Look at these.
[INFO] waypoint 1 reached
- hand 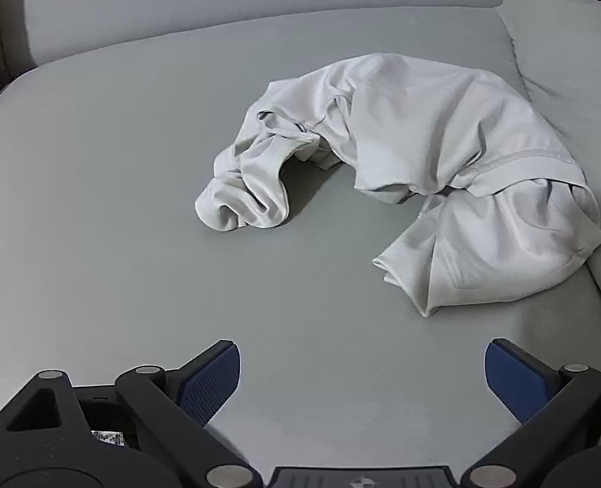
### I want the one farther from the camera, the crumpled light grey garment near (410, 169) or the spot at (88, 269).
The spot at (88, 269), I'd say.

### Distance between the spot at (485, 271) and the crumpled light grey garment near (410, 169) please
0.089 metres or so.

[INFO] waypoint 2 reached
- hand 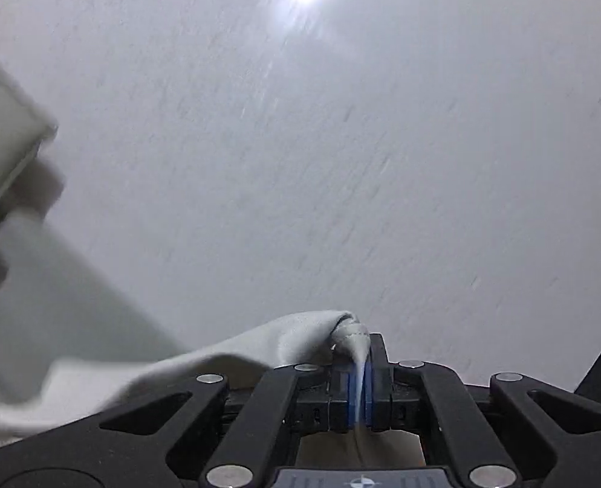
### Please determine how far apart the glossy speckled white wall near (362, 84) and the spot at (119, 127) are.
About 0.513 metres, straight-line.

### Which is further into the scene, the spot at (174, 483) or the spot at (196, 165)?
The spot at (196, 165), it's more distant.

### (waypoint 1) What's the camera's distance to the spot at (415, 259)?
0.305 metres.

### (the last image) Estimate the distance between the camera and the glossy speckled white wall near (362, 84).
Looks like 0.883 metres.

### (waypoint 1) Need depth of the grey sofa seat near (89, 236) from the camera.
That's 0.396 metres.

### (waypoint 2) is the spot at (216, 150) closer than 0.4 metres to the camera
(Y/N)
N

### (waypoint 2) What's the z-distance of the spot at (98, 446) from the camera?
Its depth is about 0.068 metres.

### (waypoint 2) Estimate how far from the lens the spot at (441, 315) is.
Depth: 0.893 metres.

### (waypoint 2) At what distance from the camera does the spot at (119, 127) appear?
About 0.869 metres.

